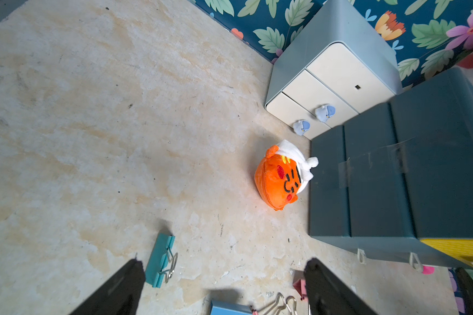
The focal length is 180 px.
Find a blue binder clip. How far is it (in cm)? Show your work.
Position in the image: (161, 257)
Edges: (150, 257), (175, 265)
Size in pixels = √((175 - 150)² + (265 - 257)²) = 26 px
Actual size ≈ 3.2 cm
Distance from the camera = focal length × actual size / size in pixels = 180 × 3.2 / 26 = 22.2 cm
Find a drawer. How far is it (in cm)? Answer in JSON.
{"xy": [304, 90], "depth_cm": 33.0}
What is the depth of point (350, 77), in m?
0.289
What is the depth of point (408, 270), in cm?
45.8
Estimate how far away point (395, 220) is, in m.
0.236
